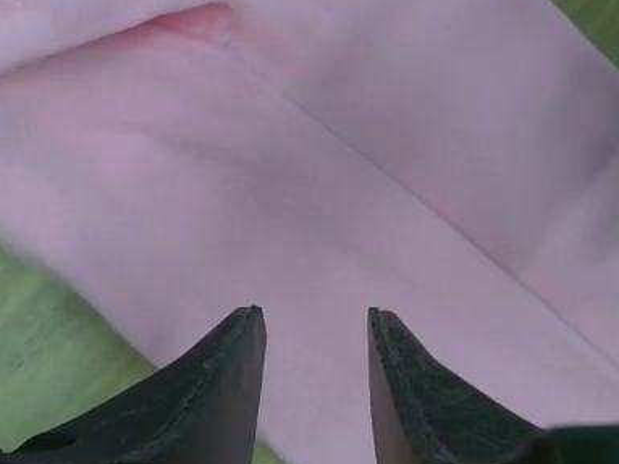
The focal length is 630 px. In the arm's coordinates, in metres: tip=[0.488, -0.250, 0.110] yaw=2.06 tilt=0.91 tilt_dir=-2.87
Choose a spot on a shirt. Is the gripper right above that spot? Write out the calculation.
Shirt: pixel (353, 97)
Where the gripper would land: (262, 292)
Error right in the image ~ 0.035 m
Error up in the image ~ 0.073 m
Image right, in the arm's axes = (cos(yaw), sin(yaw)) = (cos(2.06), sin(2.06)) = (-0.470, 0.883)
Image up, in the arm's axes = (-sin(yaw), cos(yaw)) = (-0.883, -0.470)
Move = error right * image right + error up * image up = 0.035 * (-0.470, 0.883) + 0.073 * (-0.883, -0.470) = (-0.081, -0.003) m
New position = tip + move = (0.488, -0.250) + (-0.081, -0.003) = (0.407, -0.253) m
Length of the move = sqrt((-0.081)**2 + (-0.003)**2) = 0.081 m
Lined up (within 0.02 m)? 0.081 >= 0.02, so no
